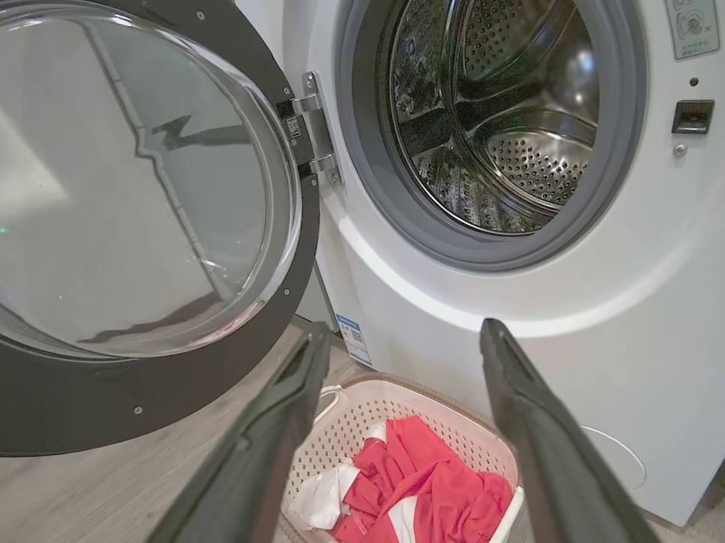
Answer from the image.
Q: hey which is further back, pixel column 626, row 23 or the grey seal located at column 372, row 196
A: grey seal located at column 372, row 196
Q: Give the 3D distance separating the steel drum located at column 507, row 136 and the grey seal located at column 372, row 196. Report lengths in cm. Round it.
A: 37
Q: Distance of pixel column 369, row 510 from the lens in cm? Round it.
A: 45
